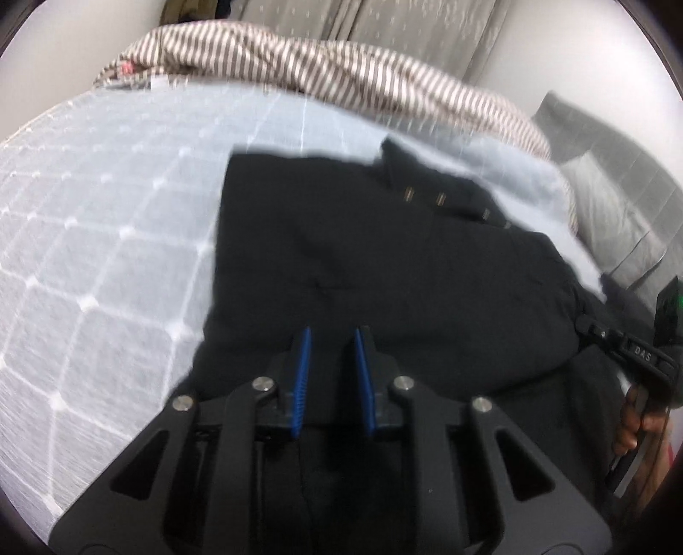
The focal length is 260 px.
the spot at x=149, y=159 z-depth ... 0.211 m
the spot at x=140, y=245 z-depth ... 0.145 m
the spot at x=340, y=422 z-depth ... 0.098 m
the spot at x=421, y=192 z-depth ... 0.307 m
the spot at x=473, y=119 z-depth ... 0.566 m
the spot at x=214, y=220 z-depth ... 0.184 m
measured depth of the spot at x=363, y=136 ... 0.450 m
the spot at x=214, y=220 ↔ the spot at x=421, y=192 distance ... 0.242 m
